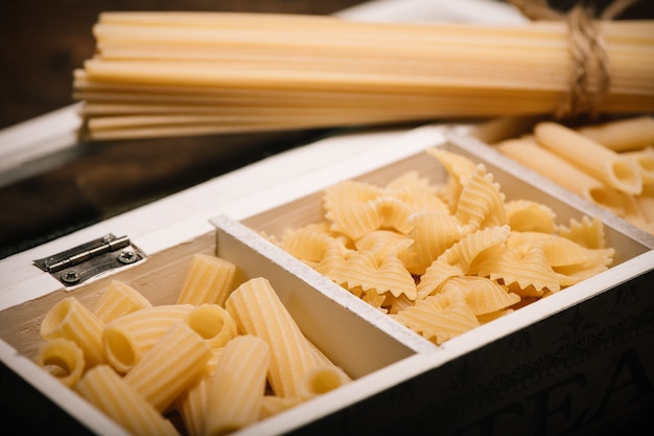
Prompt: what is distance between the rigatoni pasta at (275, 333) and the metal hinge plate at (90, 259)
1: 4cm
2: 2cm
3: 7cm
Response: 3

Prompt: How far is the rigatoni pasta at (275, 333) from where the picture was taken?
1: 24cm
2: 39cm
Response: 2

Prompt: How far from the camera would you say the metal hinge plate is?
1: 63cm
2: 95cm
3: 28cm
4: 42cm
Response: 4

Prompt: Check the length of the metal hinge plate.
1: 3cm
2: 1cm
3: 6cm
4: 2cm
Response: 1

